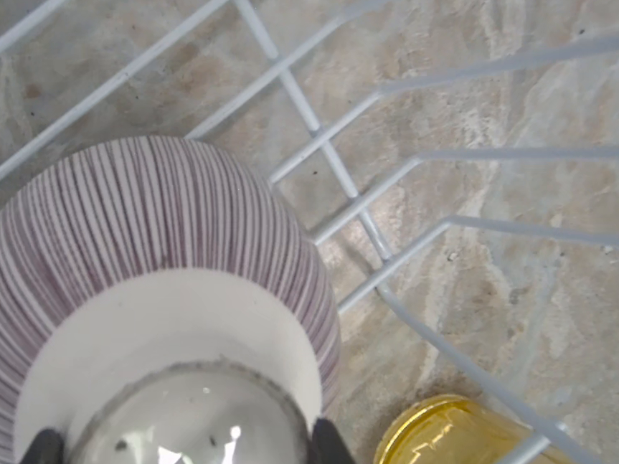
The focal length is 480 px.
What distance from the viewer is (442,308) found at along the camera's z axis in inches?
8.79

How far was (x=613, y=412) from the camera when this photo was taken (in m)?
0.276

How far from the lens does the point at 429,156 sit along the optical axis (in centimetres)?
20.3

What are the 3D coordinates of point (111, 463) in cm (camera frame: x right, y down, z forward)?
(-3.5, 3.9, 8.4)

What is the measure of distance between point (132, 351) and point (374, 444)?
0.159 metres

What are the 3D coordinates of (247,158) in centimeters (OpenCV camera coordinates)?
(-2.3, -2.5, 17.3)

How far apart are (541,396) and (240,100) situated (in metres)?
0.184

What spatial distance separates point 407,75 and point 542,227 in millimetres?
86

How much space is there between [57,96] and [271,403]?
0.363 ft

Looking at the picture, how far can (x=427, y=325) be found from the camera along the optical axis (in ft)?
0.730

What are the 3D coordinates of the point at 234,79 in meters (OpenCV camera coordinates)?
(-0.026, -0.049, 0.163)

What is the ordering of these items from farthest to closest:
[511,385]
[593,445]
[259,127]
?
1. [593,445]
2. [511,385]
3. [259,127]

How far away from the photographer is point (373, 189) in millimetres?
197

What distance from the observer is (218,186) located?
0.113m

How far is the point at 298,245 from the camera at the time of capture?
4.94 inches

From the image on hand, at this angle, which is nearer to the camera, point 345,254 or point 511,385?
point 345,254

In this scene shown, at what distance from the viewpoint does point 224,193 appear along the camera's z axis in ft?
0.370

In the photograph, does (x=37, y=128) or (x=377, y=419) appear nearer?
(x=37, y=128)

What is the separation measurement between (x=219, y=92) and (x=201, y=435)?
0.108 m

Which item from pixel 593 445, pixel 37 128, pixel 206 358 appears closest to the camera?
pixel 206 358

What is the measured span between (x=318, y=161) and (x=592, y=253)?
0.131 m

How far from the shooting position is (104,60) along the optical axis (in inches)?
5.62
